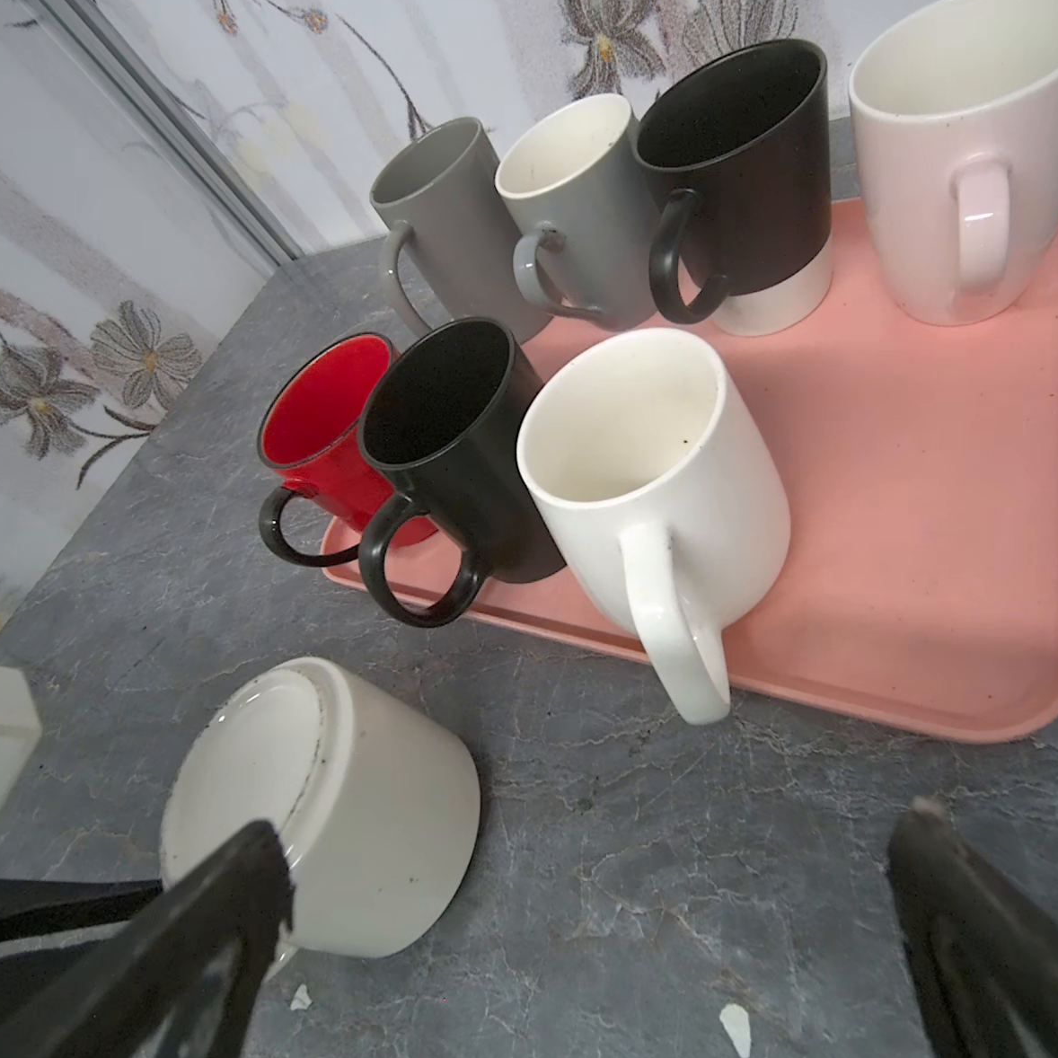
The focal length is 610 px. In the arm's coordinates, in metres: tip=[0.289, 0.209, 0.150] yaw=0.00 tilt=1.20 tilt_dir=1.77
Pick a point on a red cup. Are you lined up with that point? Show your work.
Red cup: at (332, 471)
Going straight down, the gripper lands at: (776, 948)
Offset right in the picture ≈ -0.163 m
Offset up in the picture ≈ 0.186 m
Picture right, in the arm's axes = (cos(yaw), sin(yaw)) = (cos(0.00), sin(0.00)) = (1.000, 0.000)
Picture up, in the arm's axes = (-sin(yaw), cos(yaw)) = (0.000, 1.000)
Move = offset right × picture right + offset up × picture up = -0.163 × (1.000, 0.000) + 0.186 × (0.000, 1.000) = (-0.163, 0.186) m
Target = tip + move = (0.289, 0.209) + (-0.163, 0.186) = (0.126, 0.395) m
Distance to move = √((-0.163)² + 0.186²) = 0.247 m
Lined up (within 0.02 m)? 0.247 ≥ 0.02, so no
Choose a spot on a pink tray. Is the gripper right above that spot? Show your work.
Pink tray: at (919, 624)
Going straight down, the gripper lands at: (776, 948)
Offset right in the picture ≈ 0.071 m
Offset up in the picture ≈ 0.089 m
Picture right, in the arm's axes = (cos(yaw), sin(yaw)) = (cos(0.00), sin(0.00)) = (1.000, 0.000)
Picture up, in the arm's axes = (-sin(yaw), cos(yaw)) = (0.000, 1.000)
Move = offset right × picture right + offset up × picture up = 0.071 × (1.000, 0.000) + 0.089 × (0.000, 1.000) = (0.071, 0.089) m
Target = tip + move = (0.289, 0.209) + (0.071, 0.089) = (0.360, 0.298) m
Distance to move = √(0.071² + 0.089²) = 0.114 m
Lined up (within 0.02 m)? 0.114 ≥ 0.02, so no
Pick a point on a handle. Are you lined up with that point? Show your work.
Handle: at (680, 639)
Going straight down, the gripper lands at: (776, 948)
Offset right in the picture ≈ 0.001 m
Offset up in the picture ≈ 0.068 m
Picture right, in the arm's axes = (cos(yaw), sin(yaw)) = (cos(0.00), sin(0.00)) = (1.000, 0.000)
Picture up, in the arm's axes = (-sin(yaw), cos(yaw)) = (0.000, 1.000)
Move = offset right × picture right + offset up × picture up = 0.001 × (1.000, 0.000) + 0.068 × (0.000, 1.000) = (0.001, 0.068) m
Target = tip + move = (0.289, 0.209) + (0.001, 0.068) = (0.290, 0.277) m
Distance to move = √(0.001² + 0.068²) = 0.068 m
Lined up (within 0.02 m)? 0.068 ≥ 0.02, so no
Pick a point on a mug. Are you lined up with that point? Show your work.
Mug: at (649, 414)
Going straight down, the gripper lands at: (776, 948)
Offset right in the picture ≈ -0.004 m
Offset up in the picture ≈ 0.169 m
Picture right, in the arm's axes = (cos(yaw), sin(yaw)) = (cos(0.00), sin(0.00)) = (1.000, 0.000)
Picture up, in the arm's axes = (-sin(yaw), cos(yaw)) = (0.000, 1.000)
Move = offset right × picture right + offset up × picture up = -0.004 × (1.000, 0.000) + 0.169 × (0.000, 1.000) = (-0.004, 0.169) m
Target = tip + move = (0.289, 0.209) + (-0.004, 0.169) = (0.285, 0.378) m
Distance to move = √((-0.004)² + 0.169²) = 0.169 m
Lined up (within 0.02 m)? 0.169 ≥ 0.02, so no
